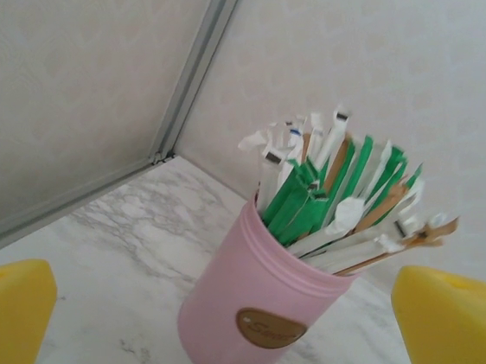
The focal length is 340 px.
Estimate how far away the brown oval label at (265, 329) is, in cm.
27.7
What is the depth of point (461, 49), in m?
0.42
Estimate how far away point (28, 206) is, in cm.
40.8
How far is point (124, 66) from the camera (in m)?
0.42
